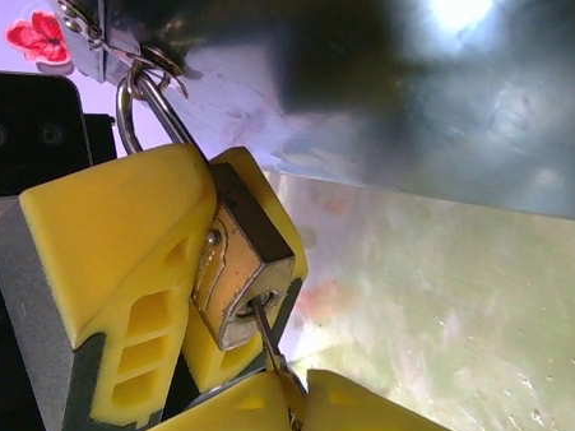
closer one? the surface at (420, 376) / the surface at (112, 305)
The surface at (112, 305).
What's the extra depth of the surface at (349, 343) beyond the padlock seen at (242, 270)? A rough figure will do.
24 centimetres behind.
Determine whether the surface at (320, 328) is positioned farther from the camera than the surface at (37, 227).
yes
